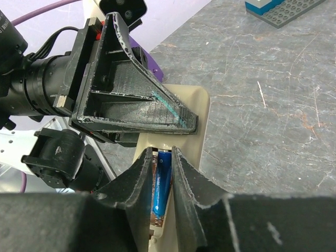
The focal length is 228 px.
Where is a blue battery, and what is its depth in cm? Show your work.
Pixel: (162, 183)
Edges: (159, 218), (165, 152)
Size in pixels = √((165 − 159)² + (218 − 152)²) = 66 px
Actual size ≈ 4.3 cm
Distance from the camera = focal length × actual size ÷ size in pixels = 228 × 4.3 ÷ 66 = 14.9 cm
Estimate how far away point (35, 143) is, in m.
0.359
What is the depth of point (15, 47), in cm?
19.6
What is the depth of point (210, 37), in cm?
58.9
